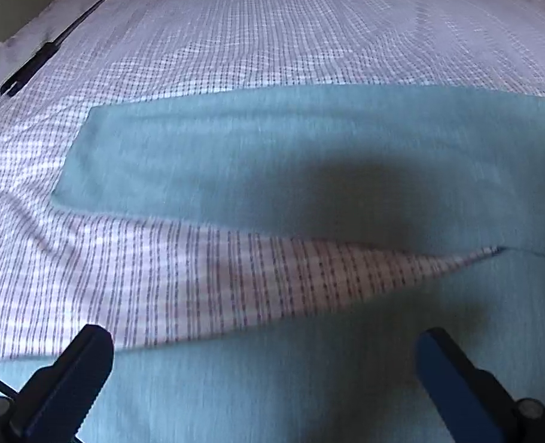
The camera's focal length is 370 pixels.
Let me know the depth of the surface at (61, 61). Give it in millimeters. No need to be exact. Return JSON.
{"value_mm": 452}
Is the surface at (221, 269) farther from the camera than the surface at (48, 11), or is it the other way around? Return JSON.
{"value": "surface at (48, 11)"}
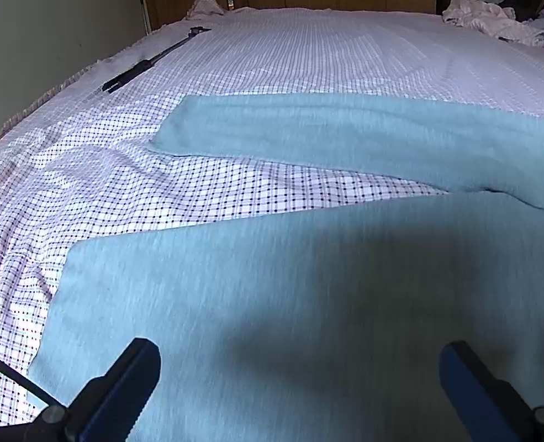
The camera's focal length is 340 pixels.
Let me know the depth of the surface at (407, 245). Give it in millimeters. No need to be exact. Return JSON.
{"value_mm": 200}
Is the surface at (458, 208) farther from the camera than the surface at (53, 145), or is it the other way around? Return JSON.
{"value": "surface at (53, 145)"}
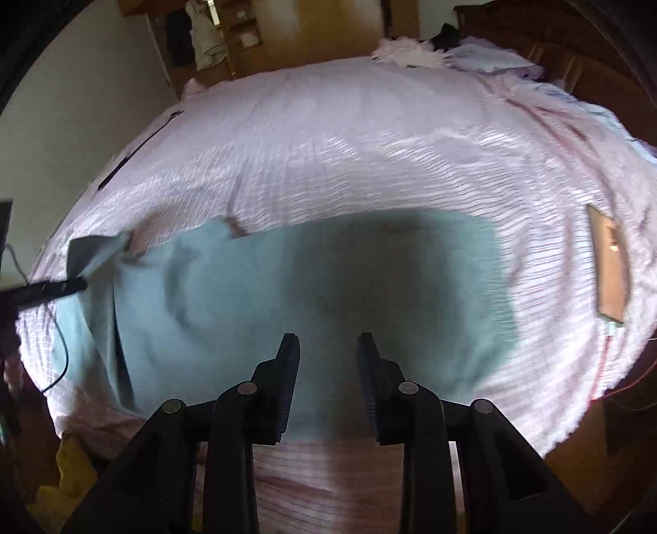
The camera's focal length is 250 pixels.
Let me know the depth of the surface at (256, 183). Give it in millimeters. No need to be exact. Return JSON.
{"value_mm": 307}
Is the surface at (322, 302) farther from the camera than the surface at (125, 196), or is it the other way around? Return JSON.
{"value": "surface at (125, 196)"}
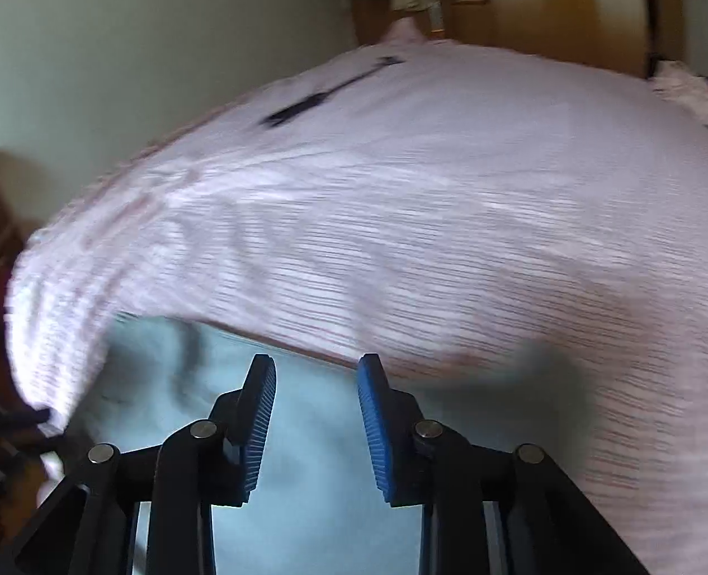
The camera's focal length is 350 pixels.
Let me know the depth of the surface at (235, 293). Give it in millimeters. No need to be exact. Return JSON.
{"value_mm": 277}
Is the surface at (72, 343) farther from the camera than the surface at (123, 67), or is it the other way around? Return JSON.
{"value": "surface at (123, 67)"}
